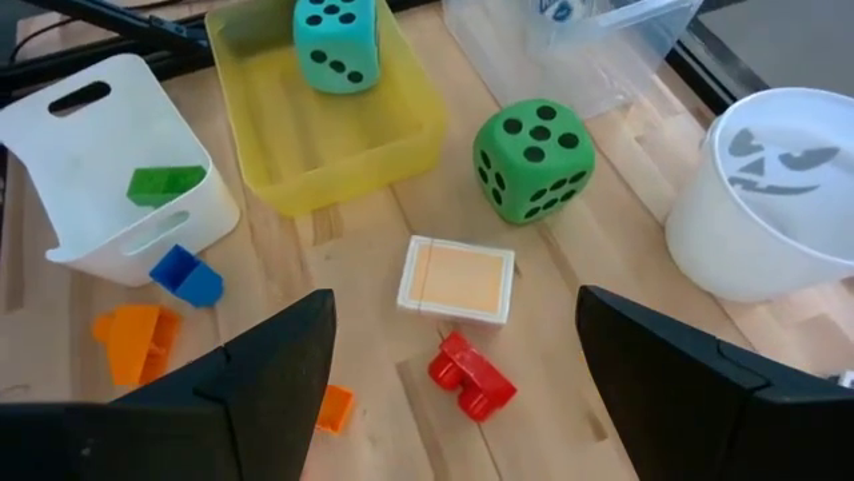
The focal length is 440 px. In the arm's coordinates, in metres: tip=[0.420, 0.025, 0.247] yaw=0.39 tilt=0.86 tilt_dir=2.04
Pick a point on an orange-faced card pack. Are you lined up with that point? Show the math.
Orange-faced card pack: pixel (455, 279)
Going straight down, the gripper lands at: (471, 417)
Error right in the image: about -0.008 m
Error up in the image: about 0.107 m
Image right, in the arm's axes = (cos(yaw), sin(yaw)) = (cos(0.39), sin(0.39)) = (0.925, 0.380)
Image up, in the arm's axes = (-sin(yaw), cos(yaw)) = (-0.380, 0.925)
Move = error right * image right + error up * image up = -0.008 * (0.925, 0.380) + 0.107 * (-0.380, 0.925) = (-0.048, 0.096) m
New position = tip + move = (0.420, 0.025) + (-0.048, 0.096) = (0.372, 0.121) m
Length of the move = sqrt((-0.048)^2 + 0.096^2) = 0.107 m
Lined up (within 0.02 m)? 0.107 >= 0.02, so no
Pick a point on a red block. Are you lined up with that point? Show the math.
Red block: pixel (470, 374)
Going straight down, the gripper lands at: (471, 417)
Error right in the image: about 0.001 m
Error up in the image: about 0.028 m
Image right, in the arm's axes = (cos(yaw), sin(yaw)) = (cos(0.39), sin(0.39)) = (0.925, 0.380)
Image up, in the arm's axes = (-sin(yaw), cos(yaw)) = (-0.380, 0.925)
Move = error right * image right + error up * image up = 0.001 * (0.925, 0.380) + 0.028 * (-0.380, 0.925) = (-0.010, 0.026) m
New position = tip + move = (0.420, 0.025) + (-0.010, 0.026) = (0.410, 0.051) m
Length of the move = sqrt((-0.010)^2 + 0.026^2) = 0.028 m
Lined up (within 0.02 m)? 0.028 >= 0.02, so no
